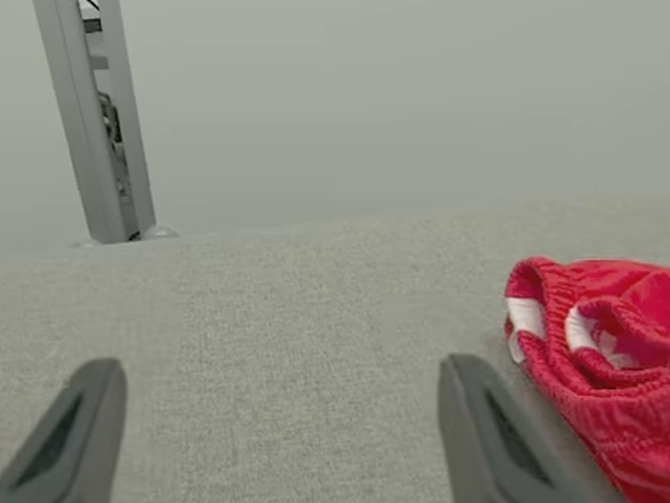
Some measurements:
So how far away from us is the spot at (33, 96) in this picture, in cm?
Looks like 68.5 centimeters.
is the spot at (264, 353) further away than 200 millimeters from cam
Yep.
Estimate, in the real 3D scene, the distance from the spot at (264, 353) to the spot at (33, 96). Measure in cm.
About 46.5 centimeters, straight-line.
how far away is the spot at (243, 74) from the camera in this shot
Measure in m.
About 0.713 meters from the camera.
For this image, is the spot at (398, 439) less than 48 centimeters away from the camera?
Yep.
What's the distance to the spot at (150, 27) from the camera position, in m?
Roughly 0.683 meters from the viewpoint.
